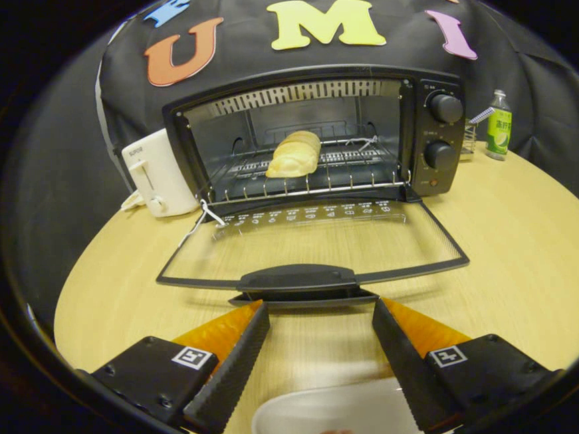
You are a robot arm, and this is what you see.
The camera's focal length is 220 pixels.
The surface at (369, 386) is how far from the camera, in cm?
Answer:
Estimated at 8.7cm.
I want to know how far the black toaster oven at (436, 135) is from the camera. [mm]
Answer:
It's roughly 172mm from the lens.
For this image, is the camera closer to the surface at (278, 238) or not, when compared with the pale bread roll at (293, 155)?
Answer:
No.
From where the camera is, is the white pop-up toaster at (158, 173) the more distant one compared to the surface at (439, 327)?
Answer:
Yes.
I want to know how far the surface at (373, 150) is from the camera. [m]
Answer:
It's 0.284m away.
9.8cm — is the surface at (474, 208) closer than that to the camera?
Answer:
No.
